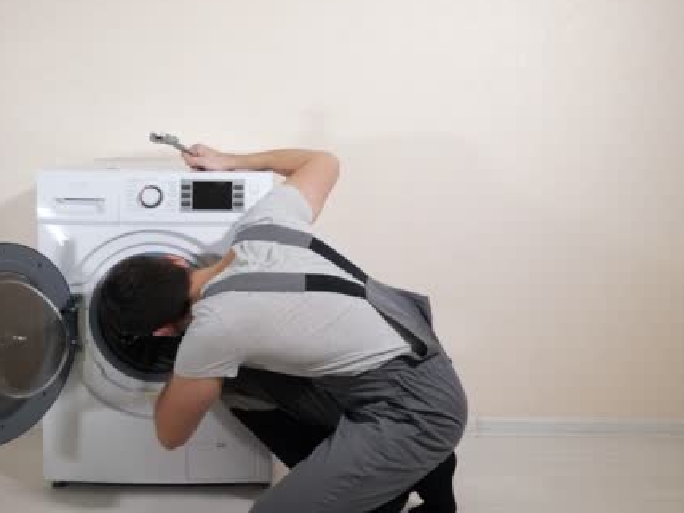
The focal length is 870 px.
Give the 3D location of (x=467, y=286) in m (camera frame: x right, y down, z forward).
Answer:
(0.42, 0.10, 2.90)

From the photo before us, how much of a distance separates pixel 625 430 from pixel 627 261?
57 centimetres

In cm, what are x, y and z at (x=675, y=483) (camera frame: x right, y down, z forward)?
(93, 64, 249)

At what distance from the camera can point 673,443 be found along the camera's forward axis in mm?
2878

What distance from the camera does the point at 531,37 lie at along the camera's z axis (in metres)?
2.83

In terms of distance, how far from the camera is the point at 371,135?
2844 millimetres

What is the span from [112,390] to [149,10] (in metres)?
1.29

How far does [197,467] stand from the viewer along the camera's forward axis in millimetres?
2282

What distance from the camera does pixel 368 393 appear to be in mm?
1914

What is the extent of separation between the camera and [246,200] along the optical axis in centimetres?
221

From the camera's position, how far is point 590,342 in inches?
116

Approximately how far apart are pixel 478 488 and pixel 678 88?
145 cm

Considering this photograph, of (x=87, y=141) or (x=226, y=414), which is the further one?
(x=87, y=141)

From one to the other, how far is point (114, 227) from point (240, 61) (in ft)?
2.86

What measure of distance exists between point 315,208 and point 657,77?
144 cm

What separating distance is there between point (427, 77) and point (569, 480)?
1.31 meters

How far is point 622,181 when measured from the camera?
2888 mm

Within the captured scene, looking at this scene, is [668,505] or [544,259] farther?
[544,259]

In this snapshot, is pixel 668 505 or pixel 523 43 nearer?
pixel 668 505

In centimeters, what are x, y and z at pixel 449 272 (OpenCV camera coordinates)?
(36, 5, 290)

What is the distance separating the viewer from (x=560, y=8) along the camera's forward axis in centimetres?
283
